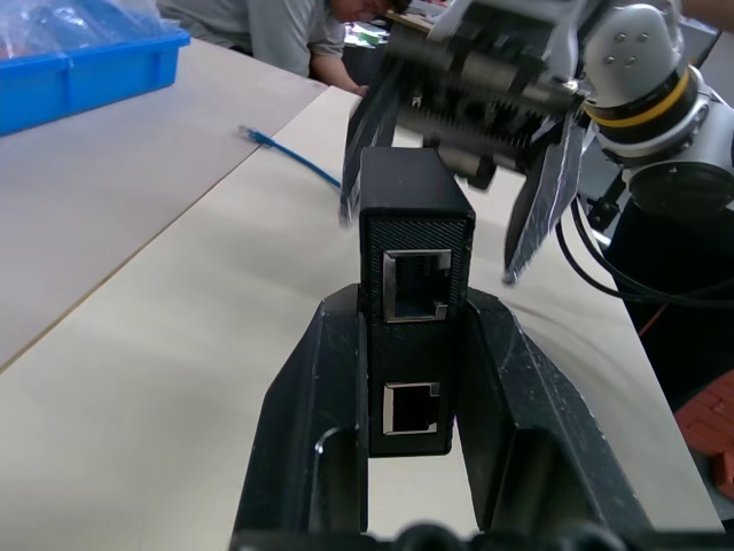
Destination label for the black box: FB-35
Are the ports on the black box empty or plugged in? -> Both visible ports on the black box are empty.
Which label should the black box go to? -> The black box should go to FB-35.
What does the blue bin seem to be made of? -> The blue bin seems to be made of plastic.
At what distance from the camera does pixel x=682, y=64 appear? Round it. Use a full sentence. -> The image puts pixel x=682, y=64 at a depth of 10 in.
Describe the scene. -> A gripper holds a black box with two ports over a pale tabletop, with another robot gripper just behind it. A blue cable lies on the table, and a blue bin holding clear plastic sits at the left. A person in a grey shirt is leaning over in the background.
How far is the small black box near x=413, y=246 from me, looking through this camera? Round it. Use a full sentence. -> The z-distance from the camera to the small black box near x=413, y=246 is 3 in.
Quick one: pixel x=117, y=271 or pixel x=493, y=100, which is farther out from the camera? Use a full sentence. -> From the camera's viewpoint, the farther of pixel x=493, y=100 and pixel x=117, y=271 is pixel x=117, y=271.
